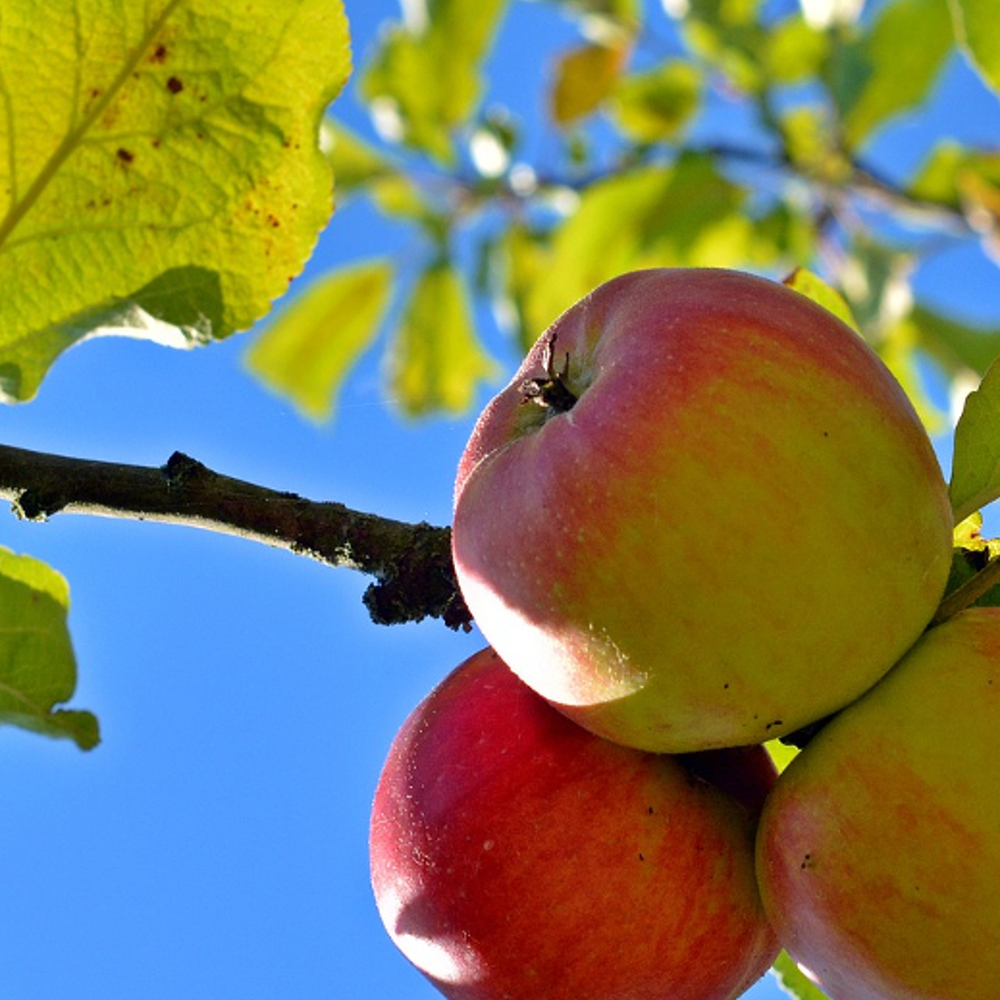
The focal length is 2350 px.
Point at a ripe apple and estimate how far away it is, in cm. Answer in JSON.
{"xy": [698, 511], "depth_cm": 32.3}
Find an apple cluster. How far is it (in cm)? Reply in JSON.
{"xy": [738, 631], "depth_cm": 32.4}
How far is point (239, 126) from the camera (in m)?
0.429
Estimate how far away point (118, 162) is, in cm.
43.1
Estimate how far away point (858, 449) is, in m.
0.337
